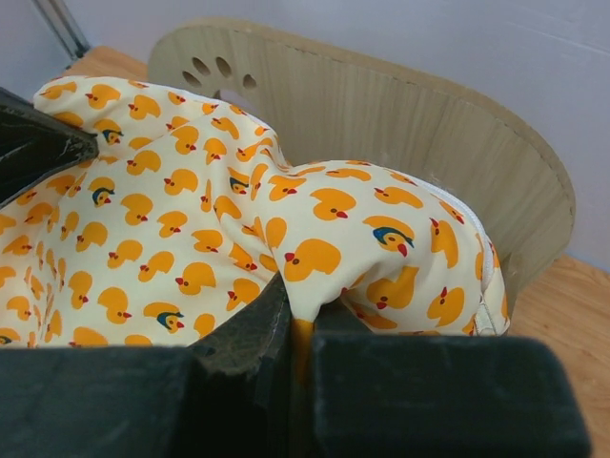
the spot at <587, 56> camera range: 0.289 m.
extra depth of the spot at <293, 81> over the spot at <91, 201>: 0.072 m.
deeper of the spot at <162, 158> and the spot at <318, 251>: The spot at <162, 158>.
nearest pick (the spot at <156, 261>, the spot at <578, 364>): The spot at <156, 261>.
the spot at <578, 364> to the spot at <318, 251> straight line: 0.420 m.
